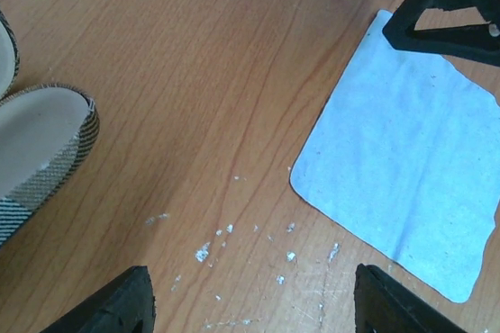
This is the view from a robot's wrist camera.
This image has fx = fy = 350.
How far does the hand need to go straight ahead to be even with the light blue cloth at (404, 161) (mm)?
117 mm
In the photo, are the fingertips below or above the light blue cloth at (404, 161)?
Below
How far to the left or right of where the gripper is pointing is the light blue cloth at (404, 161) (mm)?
Right by 90 mm
